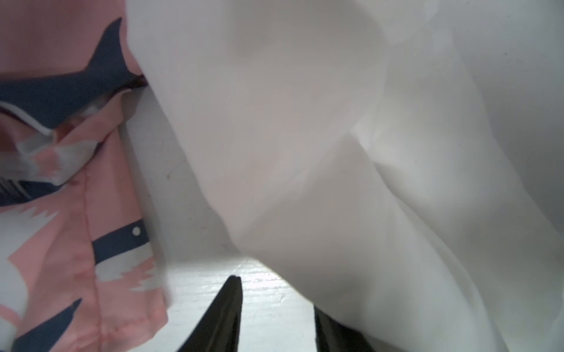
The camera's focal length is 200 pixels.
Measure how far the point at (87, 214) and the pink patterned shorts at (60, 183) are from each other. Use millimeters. 19 mm
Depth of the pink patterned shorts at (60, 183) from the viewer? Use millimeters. 95 mm
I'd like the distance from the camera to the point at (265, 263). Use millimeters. 122 mm
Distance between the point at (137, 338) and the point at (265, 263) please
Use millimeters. 69 mm
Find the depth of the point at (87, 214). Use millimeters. 95 mm
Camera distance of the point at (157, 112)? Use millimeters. 110 mm
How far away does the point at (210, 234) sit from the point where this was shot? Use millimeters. 121 mm
